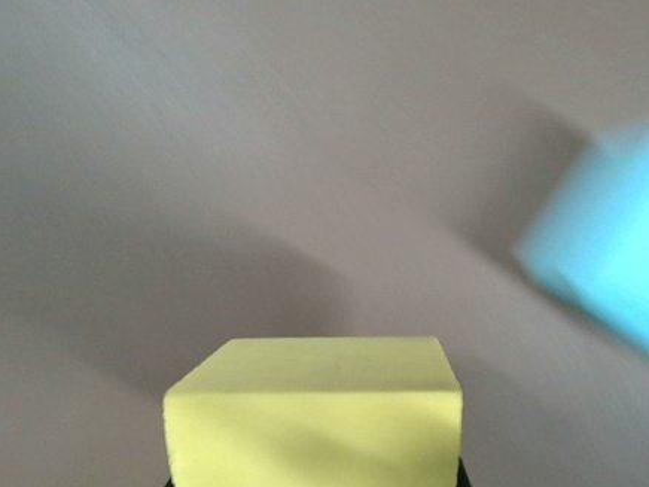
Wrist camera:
Could you estimate how far the spot at pixel x=52, y=341 is from the camera? Round it. Say it as you would aloud.
Answer:
twenty-five centimetres
Is the yellow block at x=311, y=483 nearer to the camera than the spot at pixel x=87, y=431, or the other way round?
Answer:
the yellow block at x=311, y=483
Given 13 centimetres, is the spot at pixel x=206, y=76 nearer the camera than that? Yes or no?
Answer:
no
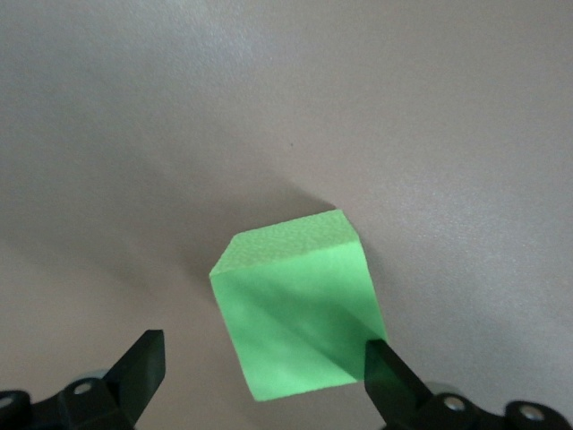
Could you estimate how far the spot at pixel x=500, y=29 is from the camera? Round it. Say it as you would aloud.
Answer:
seventeen centimetres
Is the green block at x=295, y=305 nearer to the camera than the spot at pixel x=130, y=324, or the other way round?
Answer:
the green block at x=295, y=305
Given 50 centimetres, is the spot at pixel x=218, y=413 nearer the camera than that? Yes or no?
Answer:
yes
